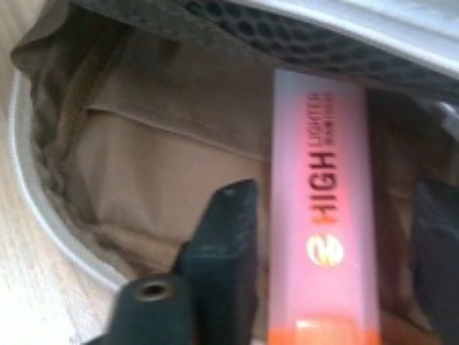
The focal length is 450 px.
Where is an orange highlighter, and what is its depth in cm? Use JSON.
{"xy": [323, 327], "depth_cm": 7.8}
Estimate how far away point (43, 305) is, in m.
0.12
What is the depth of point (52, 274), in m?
0.12
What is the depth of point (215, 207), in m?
0.08
